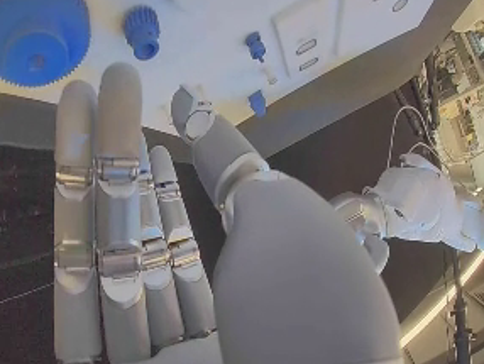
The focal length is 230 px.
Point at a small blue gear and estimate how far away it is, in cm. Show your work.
Position in the image: (143, 29)
Edge pixels: (141, 5), (141, 60)
Apparent span = 60 - 5 = 55 px
True span: about 2.8 cm
Depth = focal length * true span / apparent span = 230 * 2.8 / 55 = 11.7 cm
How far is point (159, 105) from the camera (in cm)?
22.7
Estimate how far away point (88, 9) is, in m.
0.10
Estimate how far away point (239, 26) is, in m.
0.17
